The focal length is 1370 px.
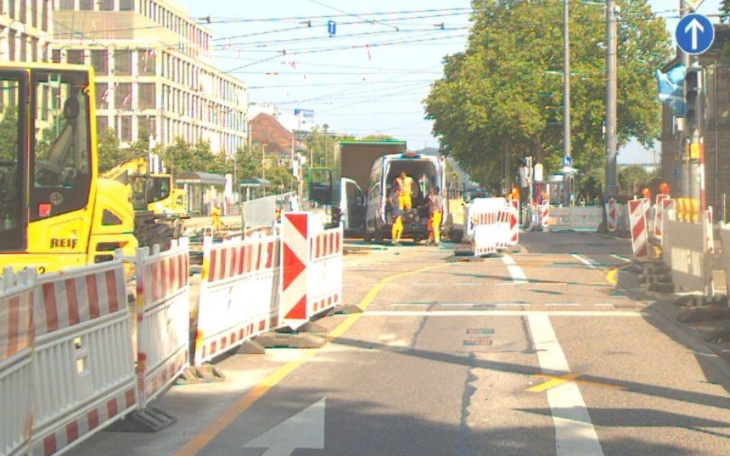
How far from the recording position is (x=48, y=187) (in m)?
12.6

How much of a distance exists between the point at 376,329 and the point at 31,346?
28.0ft

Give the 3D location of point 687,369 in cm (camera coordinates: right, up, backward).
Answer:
(271, -114, -1138)

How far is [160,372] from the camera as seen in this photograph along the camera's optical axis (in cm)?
960

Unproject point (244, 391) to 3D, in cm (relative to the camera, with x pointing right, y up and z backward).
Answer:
(-89, -116, -1047)

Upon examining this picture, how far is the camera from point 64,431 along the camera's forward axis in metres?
7.51

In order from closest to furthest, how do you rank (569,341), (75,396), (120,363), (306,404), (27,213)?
1. (75,396)
2. (120,363)
3. (306,404)
4. (27,213)
5. (569,341)

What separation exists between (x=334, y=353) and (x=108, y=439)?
4.66m

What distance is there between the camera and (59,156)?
12970 millimetres

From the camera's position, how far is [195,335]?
12790 mm

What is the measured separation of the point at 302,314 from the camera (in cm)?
1388

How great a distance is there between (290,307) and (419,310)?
143 inches

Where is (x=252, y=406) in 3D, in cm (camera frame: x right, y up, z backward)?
(-77, -118, -975)

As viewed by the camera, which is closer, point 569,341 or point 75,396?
point 75,396

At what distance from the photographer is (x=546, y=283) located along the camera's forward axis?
21.9 m

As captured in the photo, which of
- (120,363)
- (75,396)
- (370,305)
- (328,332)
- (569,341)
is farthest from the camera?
(370,305)

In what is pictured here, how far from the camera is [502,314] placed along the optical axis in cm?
1674

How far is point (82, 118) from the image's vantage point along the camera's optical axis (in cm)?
1362

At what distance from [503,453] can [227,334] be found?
4571 millimetres

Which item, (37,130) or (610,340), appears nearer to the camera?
(37,130)

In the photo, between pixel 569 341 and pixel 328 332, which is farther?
pixel 328 332

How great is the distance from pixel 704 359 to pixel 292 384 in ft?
12.3

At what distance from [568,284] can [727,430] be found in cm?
1292
